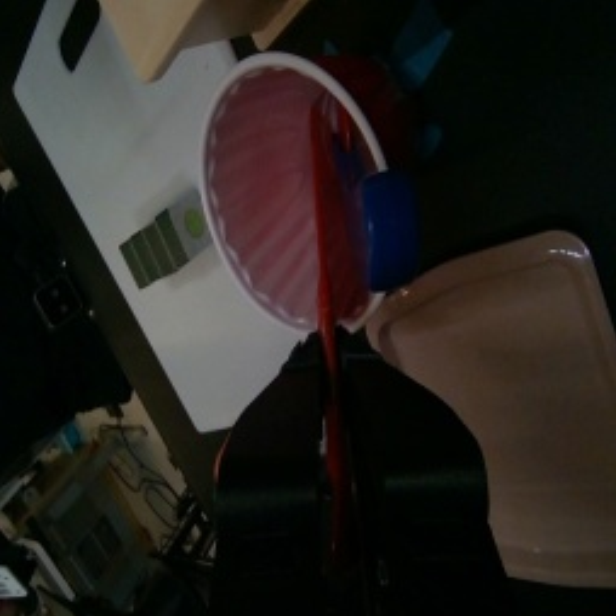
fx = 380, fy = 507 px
If I'm looking through this camera, how far away is the spot at (379, 217), in centimeters? -> 10.6
i need the depth for the point at (69, 566)
I need it in centimeters. -> 219.5
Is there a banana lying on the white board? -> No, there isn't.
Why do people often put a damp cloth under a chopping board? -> It stops the board from sliding around while they cut.
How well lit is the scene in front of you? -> Quite dim and dark.
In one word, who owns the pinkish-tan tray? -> Unknown; the photo can't show that.
depth from camera for the point at (139, 280)
I need it in centimeters. -> 37.8
How much distance separates the camera from the point at (95, 185), in centimeters? -> 41.7
